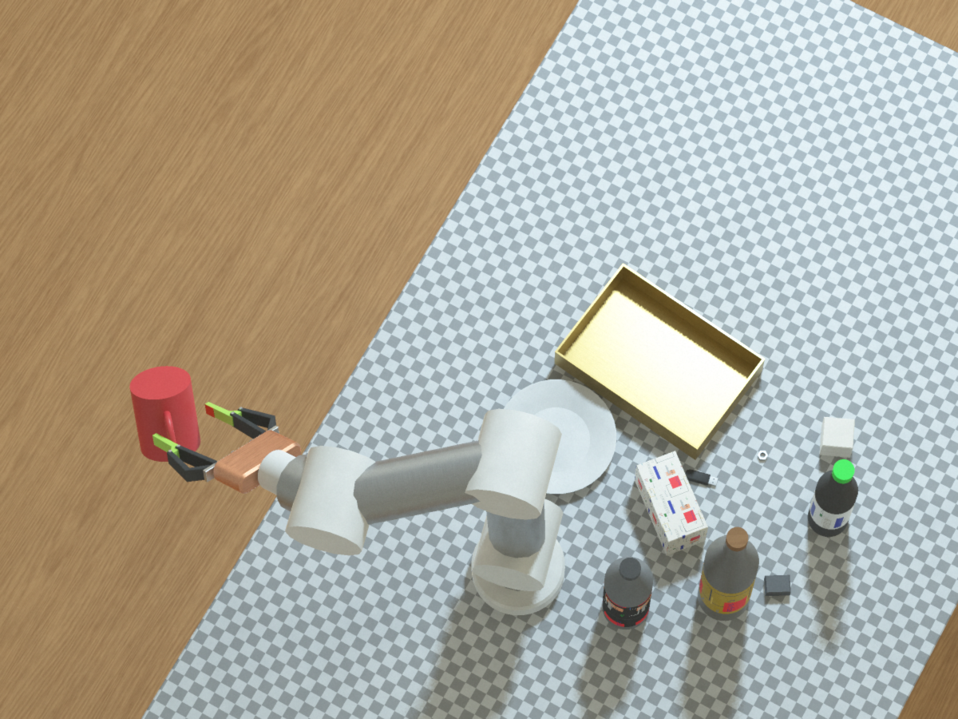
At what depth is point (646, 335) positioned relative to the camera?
14.155ft

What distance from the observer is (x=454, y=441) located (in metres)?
4.266

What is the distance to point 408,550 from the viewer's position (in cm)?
421.1

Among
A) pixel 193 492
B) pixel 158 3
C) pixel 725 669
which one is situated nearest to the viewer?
pixel 725 669

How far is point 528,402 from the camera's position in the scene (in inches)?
168.20

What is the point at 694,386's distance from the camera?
4.286 meters

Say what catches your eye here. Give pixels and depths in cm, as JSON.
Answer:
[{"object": "bottle", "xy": [833, 500], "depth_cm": 406.1}, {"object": "cube", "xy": [837, 437], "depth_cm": 421.0}]

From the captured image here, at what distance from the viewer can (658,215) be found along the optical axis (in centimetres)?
438.4

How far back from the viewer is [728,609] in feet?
13.475

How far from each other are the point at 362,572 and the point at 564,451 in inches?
13.70

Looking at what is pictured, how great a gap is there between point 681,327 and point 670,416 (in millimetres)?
143

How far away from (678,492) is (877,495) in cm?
30.5

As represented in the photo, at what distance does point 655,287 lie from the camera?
168.82 inches

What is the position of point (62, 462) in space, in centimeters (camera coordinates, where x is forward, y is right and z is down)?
(511.6, -74.3, 18.4)

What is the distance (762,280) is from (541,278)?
33.5 cm

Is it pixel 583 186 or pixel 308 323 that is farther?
pixel 308 323

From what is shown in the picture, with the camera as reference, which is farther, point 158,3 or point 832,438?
point 158,3

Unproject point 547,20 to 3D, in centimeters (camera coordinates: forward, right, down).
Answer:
(539.7, 12.8, -63.8)
